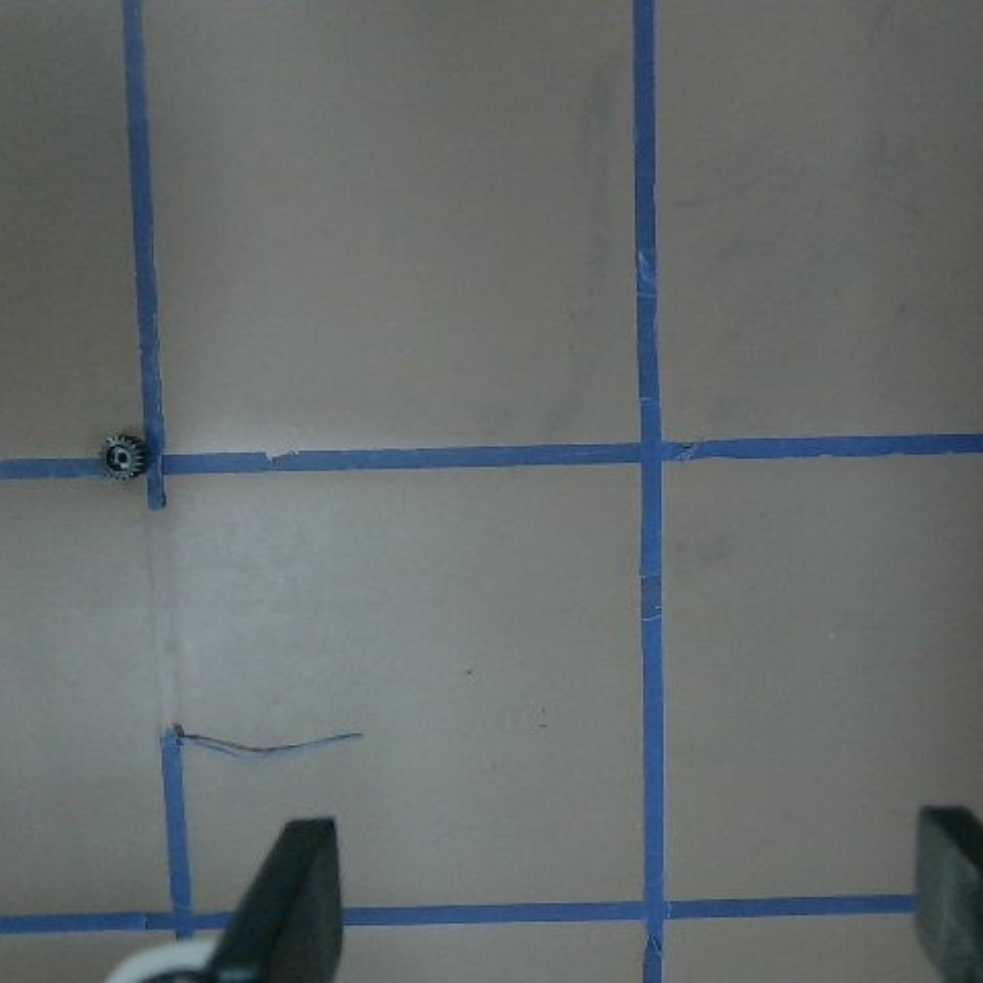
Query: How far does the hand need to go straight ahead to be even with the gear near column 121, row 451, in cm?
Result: Approximately 31.2 centimetres.
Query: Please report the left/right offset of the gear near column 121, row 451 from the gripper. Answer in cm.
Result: About 22.3 centimetres left, I think.
